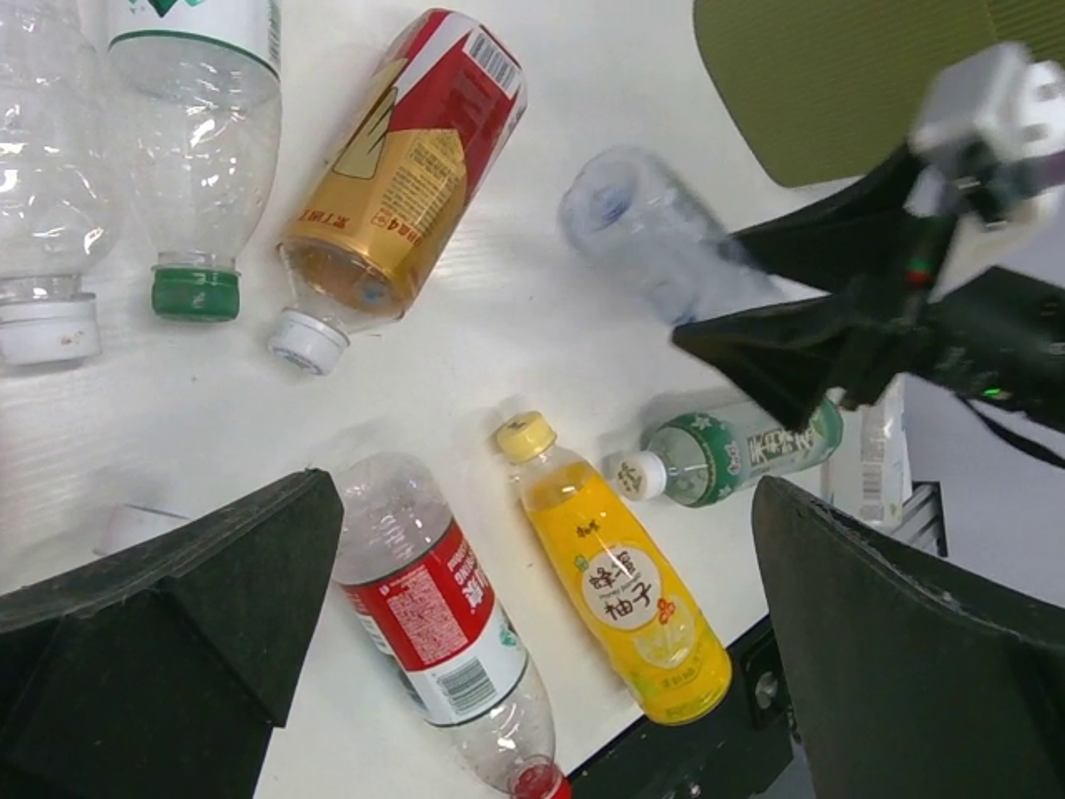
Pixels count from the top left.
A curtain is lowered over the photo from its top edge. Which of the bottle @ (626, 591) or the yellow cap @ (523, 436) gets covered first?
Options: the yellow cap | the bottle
the yellow cap
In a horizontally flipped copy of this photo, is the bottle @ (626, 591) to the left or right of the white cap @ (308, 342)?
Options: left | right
left
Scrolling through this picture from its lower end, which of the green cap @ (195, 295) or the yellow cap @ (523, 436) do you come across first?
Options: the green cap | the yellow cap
the yellow cap
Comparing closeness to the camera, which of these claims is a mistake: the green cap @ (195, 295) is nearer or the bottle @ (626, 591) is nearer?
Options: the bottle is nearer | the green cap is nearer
the bottle is nearer
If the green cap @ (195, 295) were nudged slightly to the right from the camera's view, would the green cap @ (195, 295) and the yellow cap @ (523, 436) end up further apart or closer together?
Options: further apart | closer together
closer together
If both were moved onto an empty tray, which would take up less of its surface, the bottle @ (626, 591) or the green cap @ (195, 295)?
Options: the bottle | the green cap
the green cap
